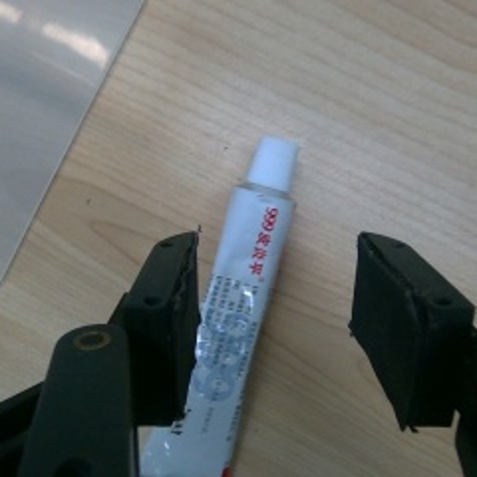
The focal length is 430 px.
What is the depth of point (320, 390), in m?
0.16
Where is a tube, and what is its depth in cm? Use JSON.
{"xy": [233, 328], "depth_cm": 14.3}
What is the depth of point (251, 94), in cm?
15.6
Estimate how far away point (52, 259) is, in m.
0.16
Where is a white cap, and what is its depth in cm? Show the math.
Position in the image: (275, 161)
Edge pixels: (267, 185), (279, 139)
Span in pixels = sqrt((279 - 267)**2 + (185 - 139)**2) = 48 px
True span ~ 1.6 cm
Distance = focal length * true span / span in pixels = 430 * 1.6 / 48 = 14.3 cm
